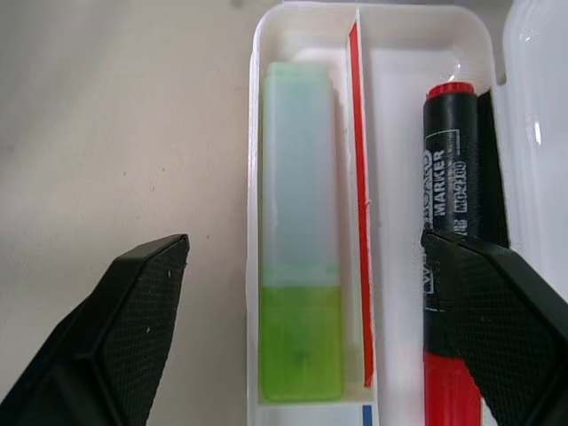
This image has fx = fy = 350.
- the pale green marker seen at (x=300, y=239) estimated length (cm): 12.0
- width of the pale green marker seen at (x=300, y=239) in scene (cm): 2.8
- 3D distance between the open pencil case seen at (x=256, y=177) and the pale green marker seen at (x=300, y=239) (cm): 2.7
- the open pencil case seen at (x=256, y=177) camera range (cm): 12.7
